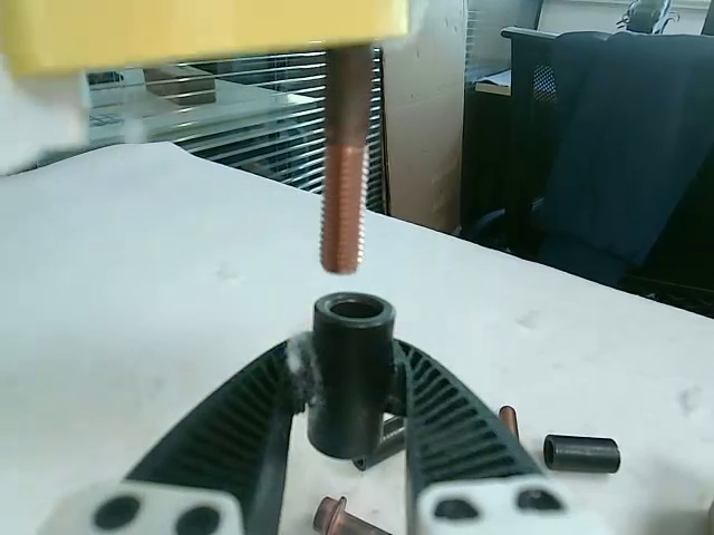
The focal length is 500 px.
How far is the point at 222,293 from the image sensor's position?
0.41m

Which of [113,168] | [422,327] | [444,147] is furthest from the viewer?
[444,147]

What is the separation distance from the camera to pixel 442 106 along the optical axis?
170.8 centimetres

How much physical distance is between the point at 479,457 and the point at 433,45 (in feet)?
5.32

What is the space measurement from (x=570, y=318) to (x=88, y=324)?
1.231ft

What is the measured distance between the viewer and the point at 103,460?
0.861ft

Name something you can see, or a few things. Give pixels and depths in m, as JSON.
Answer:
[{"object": "black sleeve", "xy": [354, 334], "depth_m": 0.113}]

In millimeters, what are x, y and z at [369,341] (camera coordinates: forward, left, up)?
(115, -1, -17)

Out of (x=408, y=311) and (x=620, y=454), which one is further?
(x=408, y=311)

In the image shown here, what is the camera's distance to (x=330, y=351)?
0.12 m

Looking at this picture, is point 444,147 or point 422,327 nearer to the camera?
point 422,327

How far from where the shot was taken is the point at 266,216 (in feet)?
1.87

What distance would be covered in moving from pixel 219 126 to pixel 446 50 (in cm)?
91.8

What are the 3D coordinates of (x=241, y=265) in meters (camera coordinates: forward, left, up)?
(0.461, 0.115, 0.002)

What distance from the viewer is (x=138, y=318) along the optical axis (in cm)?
38.1

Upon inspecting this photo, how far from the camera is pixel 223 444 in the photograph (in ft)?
0.30

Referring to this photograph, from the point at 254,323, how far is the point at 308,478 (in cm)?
14.7

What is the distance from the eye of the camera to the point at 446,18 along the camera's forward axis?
5.117 feet
